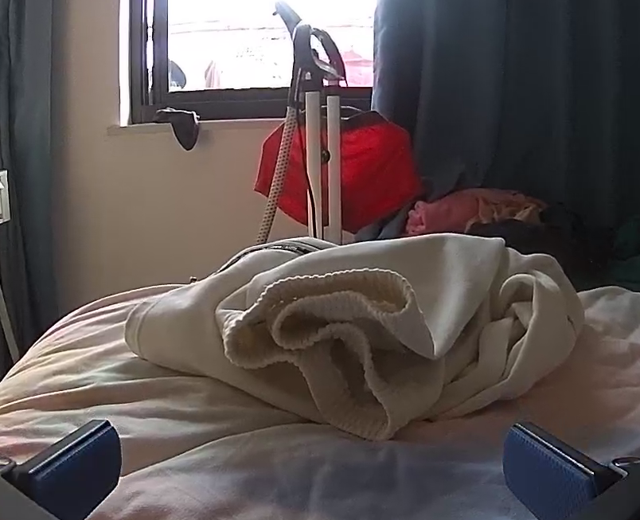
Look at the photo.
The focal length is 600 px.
Prompt: What's the z-distance of the surface at (233, 379) from the camera?
Response: 0.48 m

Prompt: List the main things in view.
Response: Bed, cream garment, window, curtains, upright steamer-like appliance, red fabric, gripper jaws

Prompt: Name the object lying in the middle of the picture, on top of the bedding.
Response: It is a crumpled cream garment with ribbed edges.

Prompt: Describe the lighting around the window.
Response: Bright and overexposed, with a dimmer room

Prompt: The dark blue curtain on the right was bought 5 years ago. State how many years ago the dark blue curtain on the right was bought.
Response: The curtain on the right was bought 5 years ago.

